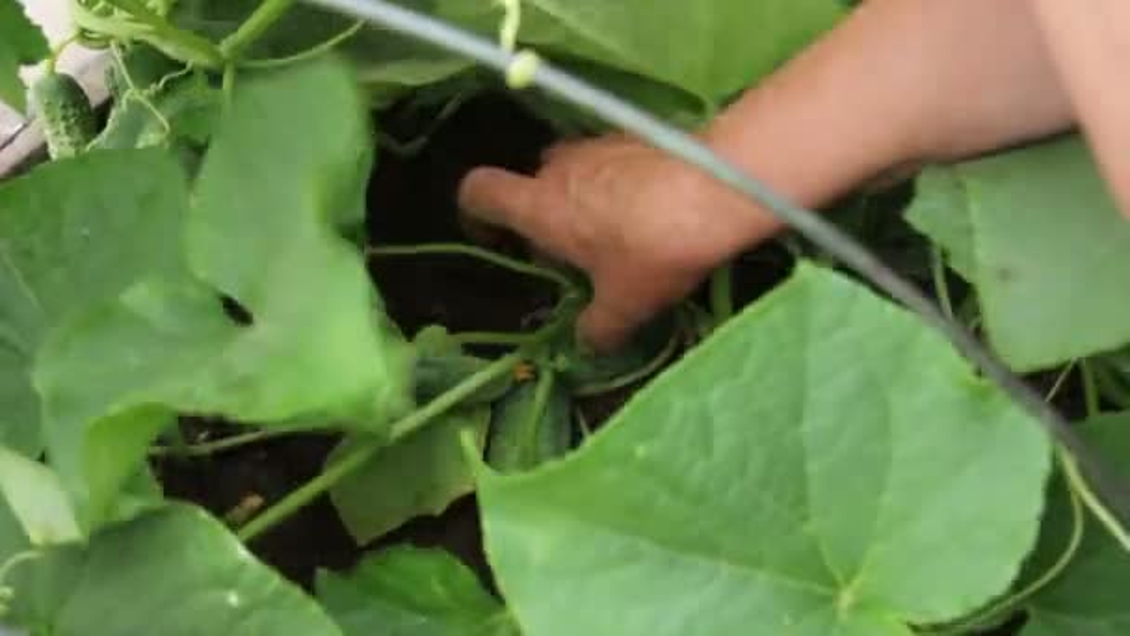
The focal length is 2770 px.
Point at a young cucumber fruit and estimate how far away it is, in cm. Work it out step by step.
Location: (530, 426)
Endpoints: (499, 471), (560, 384)
Size in the image = √((560 - 499)² + (471 - 384)²) = 106 px
True size ≈ 5.1 cm
Distance = focal length · true size / size in the image = 2770 · 5.1 / 106 = 133.3 cm
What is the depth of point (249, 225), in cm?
108.3
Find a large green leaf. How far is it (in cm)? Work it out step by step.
Location: (266, 274)
Endpoints: (80, 519), (367, 129)
Size in the image = √((367 - 80)² + (519 - 129)²) = 484 px
True size ≈ 18.6 cm
Distance = focal length · true size / size in the image = 2770 · 18.6 / 484 = 106.5 cm
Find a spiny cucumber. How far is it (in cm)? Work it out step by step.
Location: (64, 114)
Endpoints: (49, 73), (77, 153)
Size in the image = √((77 - 49)² + (153 - 73)²) = 85 px
True size ≈ 4.1 cm
Distance = focal length · true size / size in the image = 2770 · 4.1 / 85 = 133.6 cm
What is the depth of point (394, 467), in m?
1.284
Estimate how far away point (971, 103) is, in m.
1.161
